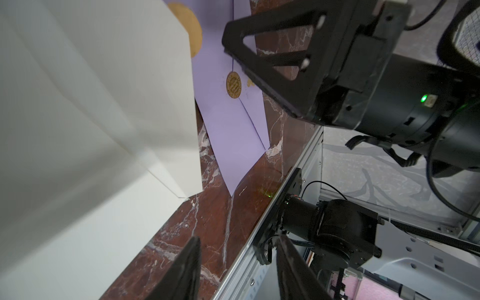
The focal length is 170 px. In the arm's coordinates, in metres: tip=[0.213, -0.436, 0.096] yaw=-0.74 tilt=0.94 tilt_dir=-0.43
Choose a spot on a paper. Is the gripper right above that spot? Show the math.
Paper: pixel (234, 118)
Where the gripper would land: (163, 199)
Offset right in the image ≈ 0.089 m
Offset up in the image ≈ 0.060 m
Image right, in the arm's axes = (cos(yaw), sin(yaw)) = (cos(-0.74), sin(-0.74)) = (0.738, -0.674)
Image up, in the arm's axes = (-sin(yaw), cos(yaw)) = (0.674, 0.738)
Move = offset right · image right + offset up · image up = 0.089 · (0.738, -0.674) + 0.060 · (0.674, 0.738) = (0.106, -0.016) m
Goal = tip + move = (0.213, -0.436) + (0.106, -0.016) = (0.319, -0.452) m
Distance to move = √(0.106² + (-0.016)²) = 0.107 m
Lined up (within 0.02 m)? 0.107 ≥ 0.02, so no
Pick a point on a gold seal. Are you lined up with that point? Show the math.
Gold seal: pixel (234, 82)
Where the gripper would land: (163, 199)
Offset right in the image ≈ 0.089 m
Offset up in the image ≈ 0.096 m
Image right, in the arm's axes = (cos(yaw), sin(yaw)) = (cos(-0.74), sin(-0.74)) = (0.738, -0.674)
Image up, in the arm's axes = (-sin(yaw), cos(yaw)) = (0.674, 0.738)
Move = offset right · image right + offset up · image up = 0.089 · (0.738, -0.674) + 0.096 · (0.674, 0.738) = (0.130, 0.011) m
Goal = tip + move = (0.213, -0.436) + (0.130, 0.011) = (0.343, -0.425) m
Distance to move = √(0.130² + 0.011²) = 0.130 m
Lined up (within 0.02 m)? 0.130 ≥ 0.02, so no
